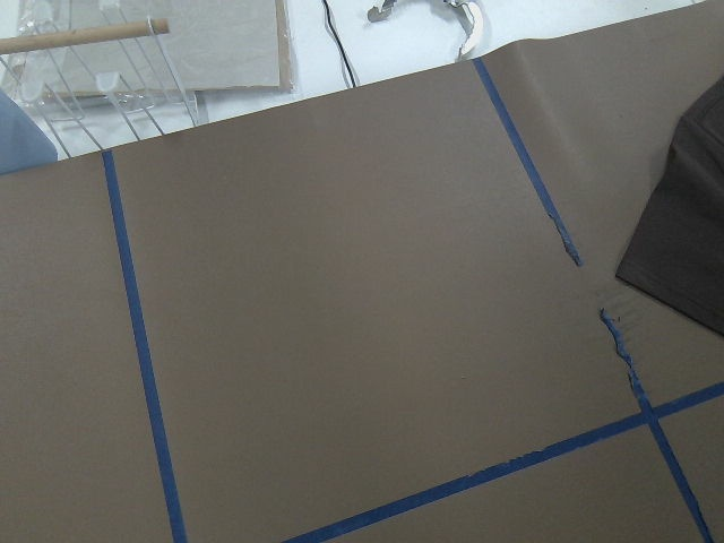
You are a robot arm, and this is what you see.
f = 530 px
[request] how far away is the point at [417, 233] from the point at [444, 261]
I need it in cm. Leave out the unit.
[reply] 3.7
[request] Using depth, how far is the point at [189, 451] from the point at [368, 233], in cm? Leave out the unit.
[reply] 24.8
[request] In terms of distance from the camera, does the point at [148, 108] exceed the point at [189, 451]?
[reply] yes
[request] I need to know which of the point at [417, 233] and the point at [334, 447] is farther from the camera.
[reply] point at [417, 233]
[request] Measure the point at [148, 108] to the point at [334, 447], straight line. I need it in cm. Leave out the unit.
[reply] 47.6
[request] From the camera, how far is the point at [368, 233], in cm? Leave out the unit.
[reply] 50.4
